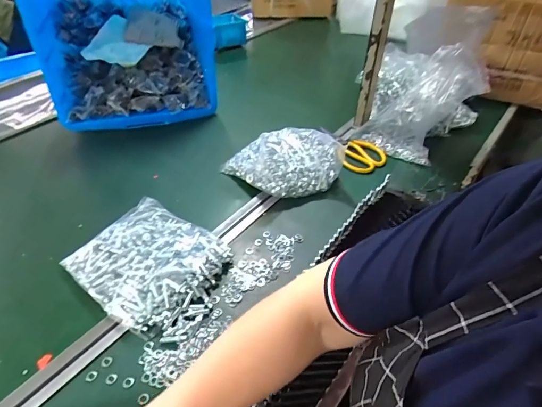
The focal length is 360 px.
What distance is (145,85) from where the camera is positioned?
916 millimetres

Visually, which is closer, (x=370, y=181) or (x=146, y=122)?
(x=370, y=181)

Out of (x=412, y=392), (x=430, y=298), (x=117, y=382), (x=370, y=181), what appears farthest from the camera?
(x=370, y=181)

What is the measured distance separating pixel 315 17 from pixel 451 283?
1819 millimetres

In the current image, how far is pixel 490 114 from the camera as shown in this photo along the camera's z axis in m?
0.99

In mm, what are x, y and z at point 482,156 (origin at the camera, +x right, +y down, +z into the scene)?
(511, -113, 869)

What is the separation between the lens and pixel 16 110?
980 millimetres

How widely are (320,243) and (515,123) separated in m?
1.08

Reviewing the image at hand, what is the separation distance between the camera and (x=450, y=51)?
29.95 inches

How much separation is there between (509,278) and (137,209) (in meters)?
0.59

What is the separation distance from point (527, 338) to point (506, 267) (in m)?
0.04

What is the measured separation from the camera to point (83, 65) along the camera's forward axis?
2.882 feet

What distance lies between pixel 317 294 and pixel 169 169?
1.821 feet

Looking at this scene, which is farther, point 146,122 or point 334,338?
point 146,122

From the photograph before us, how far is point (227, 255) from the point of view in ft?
1.95

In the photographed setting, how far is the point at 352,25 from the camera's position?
1.70m

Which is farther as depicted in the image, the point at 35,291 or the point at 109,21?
the point at 109,21

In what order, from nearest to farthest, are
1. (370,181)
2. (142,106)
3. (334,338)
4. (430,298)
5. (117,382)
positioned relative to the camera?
(430,298)
(334,338)
(117,382)
(370,181)
(142,106)

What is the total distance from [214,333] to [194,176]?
1.230 ft

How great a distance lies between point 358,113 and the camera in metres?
0.89

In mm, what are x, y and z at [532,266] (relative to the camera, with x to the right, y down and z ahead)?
(158, 38, 217)

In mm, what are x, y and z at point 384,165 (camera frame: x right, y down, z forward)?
(258, -86, 819)

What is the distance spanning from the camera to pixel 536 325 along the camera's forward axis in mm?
199
